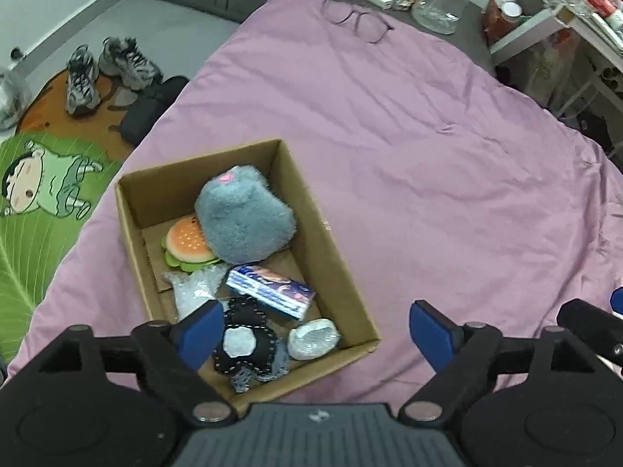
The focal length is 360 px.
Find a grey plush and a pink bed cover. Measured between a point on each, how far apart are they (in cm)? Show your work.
Grey plush: pixel (244, 223), depth ≈ 29.3 cm
Pink bed cover: pixel (455, 195), depth ≈ 46.5 cm
Gap in the image plane ≈ 24.9 cm
Depth gap = 46.5 - 29.3 = 17.2 cm
Total distance = √(gap in the image plane² + depth gap²) = √(24.9² + 17.2²) = 30.3 cm
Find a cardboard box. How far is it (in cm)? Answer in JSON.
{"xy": [155, 197], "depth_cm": 30.6}
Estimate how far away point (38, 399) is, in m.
0.050
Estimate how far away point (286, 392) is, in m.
0.235
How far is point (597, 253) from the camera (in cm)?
50.1
